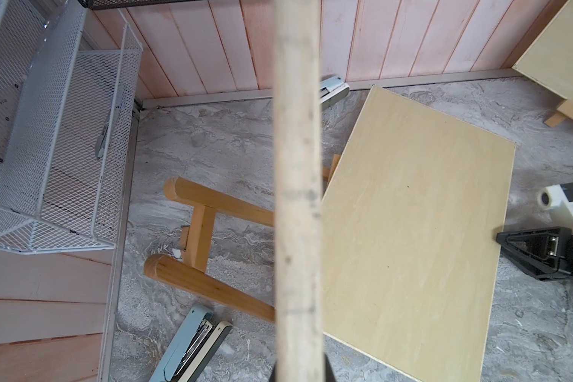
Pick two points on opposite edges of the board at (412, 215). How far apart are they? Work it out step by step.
Actual span ≈ 42.7 cm
Opposite edges: (389, 365), (429, 108)
Span in the image = √((429 − 389)² + (365 − 108)²) = 260 px
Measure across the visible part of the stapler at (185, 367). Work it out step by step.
Actual span ≈ 6.2 cm
Opposite edges: (164, 353), (198, 376)
Span in the image = √((198 − 164)² + (376 − 353)²) = 41 px
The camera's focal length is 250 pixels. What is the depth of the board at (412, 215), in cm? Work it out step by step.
Distance = focal length × actual span ÷ span in the image = 250 × 42.7 ÷ 260 = 41.1 cm
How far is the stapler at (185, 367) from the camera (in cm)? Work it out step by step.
Distance = focal length × actual span ÷ span in the image = 250 × 6.2 ÷ 41 = 37.8 cm
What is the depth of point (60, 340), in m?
0.380
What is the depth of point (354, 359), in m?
0.409
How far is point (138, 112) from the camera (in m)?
0.549
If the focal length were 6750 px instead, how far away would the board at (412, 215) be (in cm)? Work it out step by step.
Distance = focal length × actual span ÷ span in the image = 6750 × 42.7 ÷ 260 = 1108.6 cm
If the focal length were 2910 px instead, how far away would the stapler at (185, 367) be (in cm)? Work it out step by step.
Distance = focal length × actual span ÷ span in the image = 2910 × 6.2 ÷ 41 = 440.0 cm
